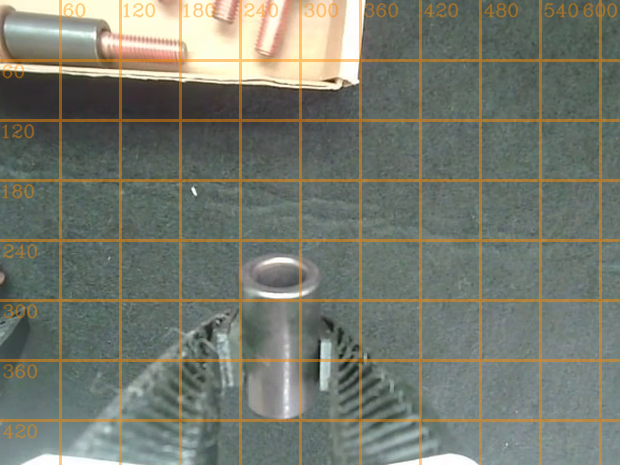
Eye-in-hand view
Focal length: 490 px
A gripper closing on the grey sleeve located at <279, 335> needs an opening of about 1.9 centimeters.
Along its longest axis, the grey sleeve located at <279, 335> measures 4.2 centimeters.
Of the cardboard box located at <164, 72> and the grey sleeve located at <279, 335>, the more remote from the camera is the cardboard box.
